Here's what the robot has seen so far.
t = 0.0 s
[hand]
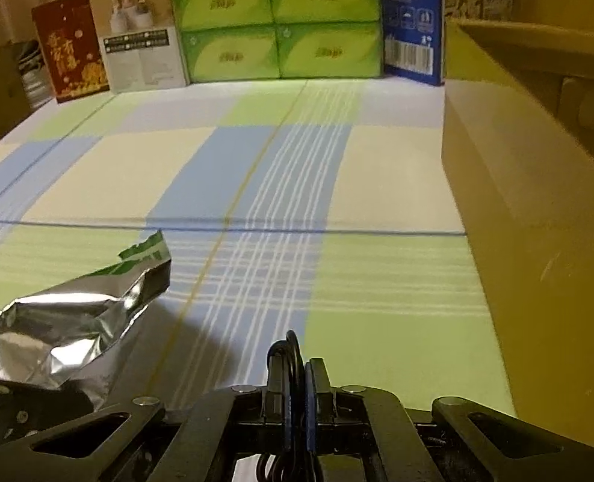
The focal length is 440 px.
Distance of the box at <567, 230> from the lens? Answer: 138 millimetres
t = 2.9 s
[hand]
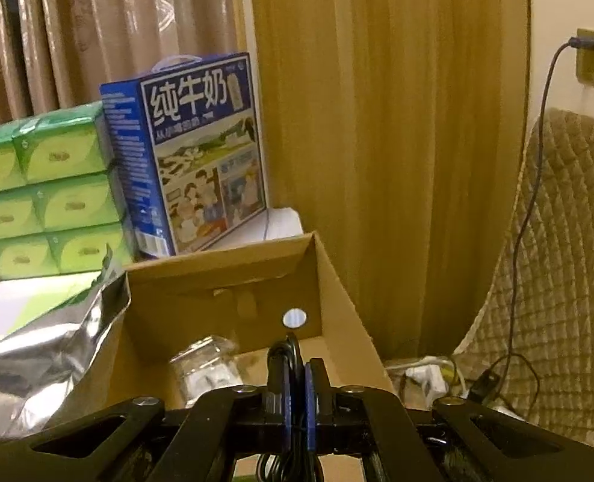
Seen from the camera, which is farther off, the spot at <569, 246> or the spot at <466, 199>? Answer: The spot at <466, 199>
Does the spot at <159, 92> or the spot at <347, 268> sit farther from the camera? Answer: The spot at <347, 268>
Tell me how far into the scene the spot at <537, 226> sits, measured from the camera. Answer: 702 millimetres
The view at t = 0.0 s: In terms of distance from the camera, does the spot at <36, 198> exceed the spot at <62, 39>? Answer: No
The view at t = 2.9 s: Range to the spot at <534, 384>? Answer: 675 millimetres
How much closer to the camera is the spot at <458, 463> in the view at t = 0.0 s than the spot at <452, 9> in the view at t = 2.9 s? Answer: 607 millimetres
